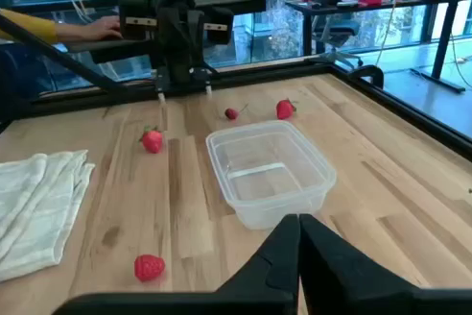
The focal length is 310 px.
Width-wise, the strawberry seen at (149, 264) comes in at 2.7 centimetres.
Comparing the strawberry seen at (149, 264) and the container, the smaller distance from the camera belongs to the strawberry.
